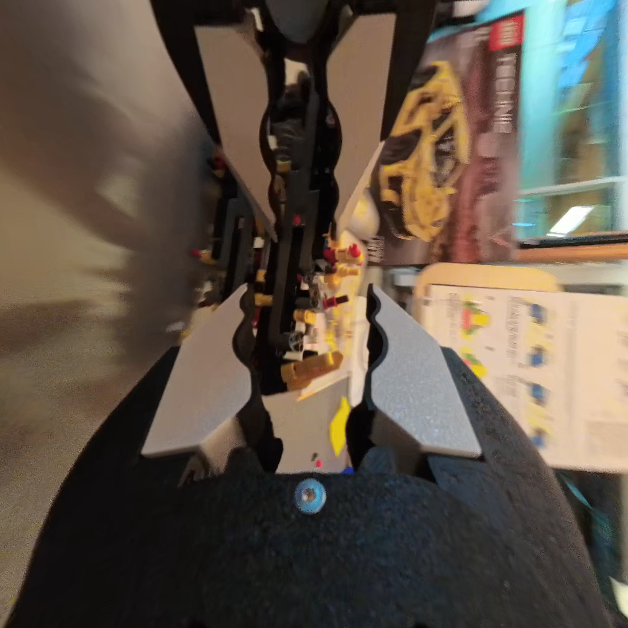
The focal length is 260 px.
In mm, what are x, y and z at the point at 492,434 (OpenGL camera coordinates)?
(43, -29, -64)

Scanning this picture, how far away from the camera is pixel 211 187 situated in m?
0.21

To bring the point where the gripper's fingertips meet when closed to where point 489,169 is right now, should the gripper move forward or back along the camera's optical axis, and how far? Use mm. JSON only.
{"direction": "forward", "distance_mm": 292}

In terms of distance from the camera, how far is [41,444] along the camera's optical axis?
0.13m

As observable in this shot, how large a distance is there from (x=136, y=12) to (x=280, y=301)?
197 millimetres

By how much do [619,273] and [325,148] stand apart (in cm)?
422.3

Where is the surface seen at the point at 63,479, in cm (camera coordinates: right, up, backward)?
(-13.4, -8.8, -14.0)

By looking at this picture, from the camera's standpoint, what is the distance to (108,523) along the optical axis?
0.05 metres

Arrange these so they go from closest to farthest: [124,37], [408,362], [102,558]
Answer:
[102,558] → [408,362] → [124,37]

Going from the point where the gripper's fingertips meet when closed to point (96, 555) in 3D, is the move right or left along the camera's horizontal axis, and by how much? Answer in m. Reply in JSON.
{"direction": "left", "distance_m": 0.036}

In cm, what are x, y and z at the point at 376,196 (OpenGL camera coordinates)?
(12.4, 23.4, -52.4)

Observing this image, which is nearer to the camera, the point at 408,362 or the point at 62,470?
the point at 408,362

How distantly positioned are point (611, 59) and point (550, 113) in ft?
2.41

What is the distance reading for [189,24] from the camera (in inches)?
3.67

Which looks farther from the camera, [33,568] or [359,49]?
[359,49]

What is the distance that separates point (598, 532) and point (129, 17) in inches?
216.03

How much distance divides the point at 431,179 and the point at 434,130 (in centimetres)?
8.2

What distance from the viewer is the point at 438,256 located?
1.610 ft

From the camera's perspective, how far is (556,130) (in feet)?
11.11

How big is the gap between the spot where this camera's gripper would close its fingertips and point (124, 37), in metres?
0.18

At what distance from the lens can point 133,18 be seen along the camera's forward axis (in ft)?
0.52

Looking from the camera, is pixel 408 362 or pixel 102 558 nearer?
pixel 102 558

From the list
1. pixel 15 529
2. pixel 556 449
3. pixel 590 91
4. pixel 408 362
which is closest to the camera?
pixel 408 362

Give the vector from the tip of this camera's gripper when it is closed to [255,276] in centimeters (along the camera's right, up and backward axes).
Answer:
(-4.0, 1.1, -3.1)

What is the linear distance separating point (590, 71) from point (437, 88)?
5205mm

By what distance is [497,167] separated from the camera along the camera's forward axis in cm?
43.9

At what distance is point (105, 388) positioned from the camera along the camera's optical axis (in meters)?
0.16
